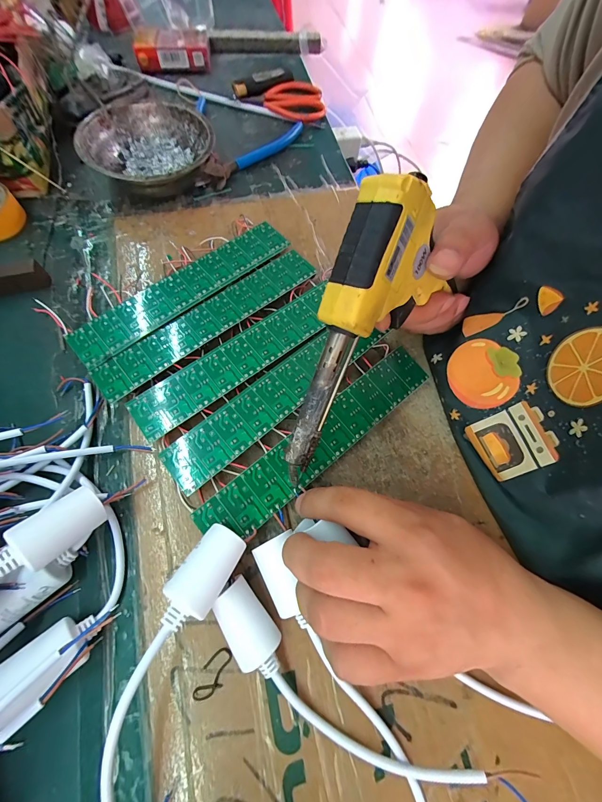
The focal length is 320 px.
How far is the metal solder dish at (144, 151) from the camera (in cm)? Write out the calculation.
Edge pixels: (73, 145), (214, 145)
Physical span ≈ 14.3 cm
Span in the image = 214 − 73 = 141 px
Depth = focal length × physical span ÷ span in the image = 320 × 14.3 ÷ 141 = 32.5 cm
